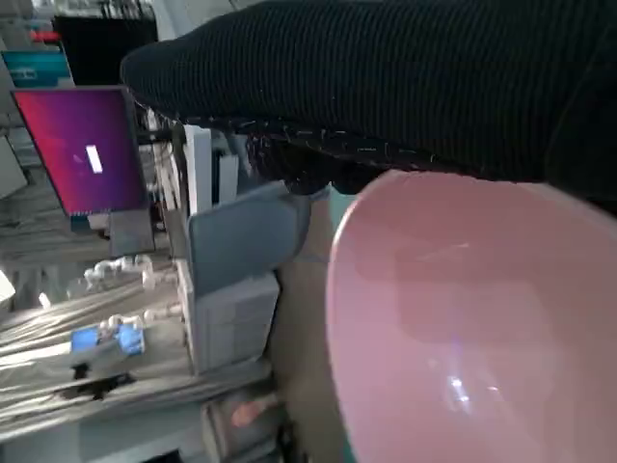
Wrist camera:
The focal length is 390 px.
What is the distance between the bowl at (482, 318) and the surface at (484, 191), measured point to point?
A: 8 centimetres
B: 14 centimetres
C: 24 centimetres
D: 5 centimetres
A: 8 centimetres
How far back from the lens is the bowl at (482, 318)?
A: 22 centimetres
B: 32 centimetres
A: 22 centimetres
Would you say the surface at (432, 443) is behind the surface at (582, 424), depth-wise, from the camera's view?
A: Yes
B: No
A: Yes
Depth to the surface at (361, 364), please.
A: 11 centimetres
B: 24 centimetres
B: 24 centimetres
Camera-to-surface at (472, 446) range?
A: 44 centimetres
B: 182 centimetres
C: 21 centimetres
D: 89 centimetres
C: 21 centimetres
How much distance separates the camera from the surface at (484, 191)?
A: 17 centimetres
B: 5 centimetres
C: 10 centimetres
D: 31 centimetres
A: 17 centimetres
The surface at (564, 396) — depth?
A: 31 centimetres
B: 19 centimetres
B: 19 centimetres
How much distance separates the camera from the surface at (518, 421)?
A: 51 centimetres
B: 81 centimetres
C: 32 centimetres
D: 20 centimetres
D: 20 centimetres
